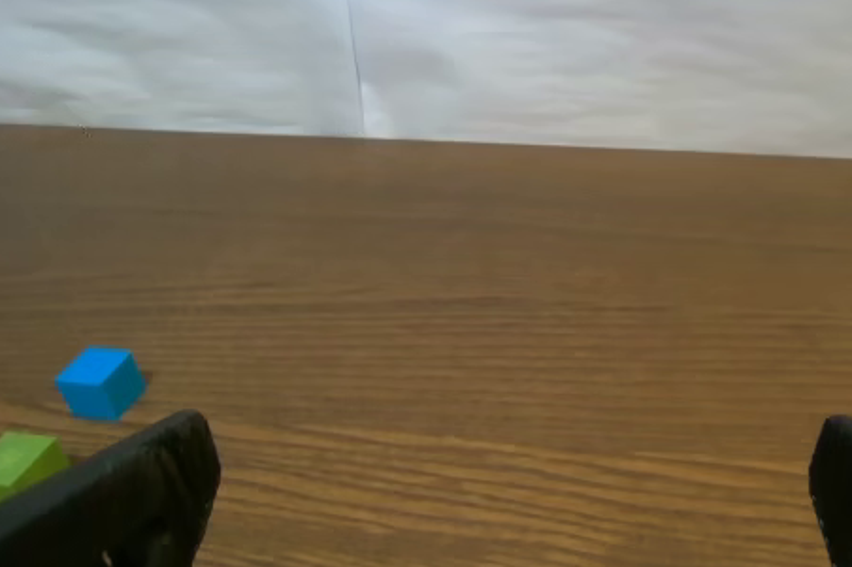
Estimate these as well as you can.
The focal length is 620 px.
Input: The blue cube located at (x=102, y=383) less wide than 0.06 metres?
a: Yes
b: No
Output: a
